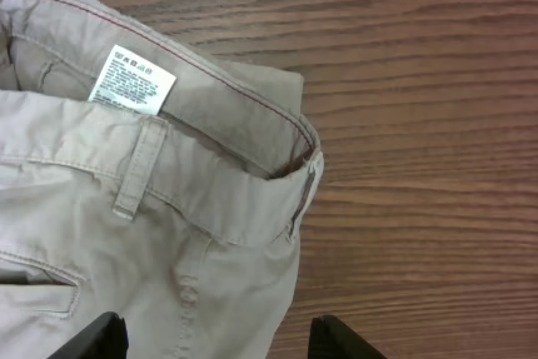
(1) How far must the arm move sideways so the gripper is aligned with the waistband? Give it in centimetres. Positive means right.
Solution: -1.3
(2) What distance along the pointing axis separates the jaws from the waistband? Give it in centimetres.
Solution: 14.2
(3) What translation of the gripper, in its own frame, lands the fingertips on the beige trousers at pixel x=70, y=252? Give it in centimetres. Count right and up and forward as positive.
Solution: [-8.1, -5.3, 11.5]
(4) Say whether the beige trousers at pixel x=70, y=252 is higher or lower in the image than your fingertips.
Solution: Higher
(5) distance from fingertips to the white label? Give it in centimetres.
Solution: 17.4
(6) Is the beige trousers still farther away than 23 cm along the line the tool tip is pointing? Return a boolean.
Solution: False
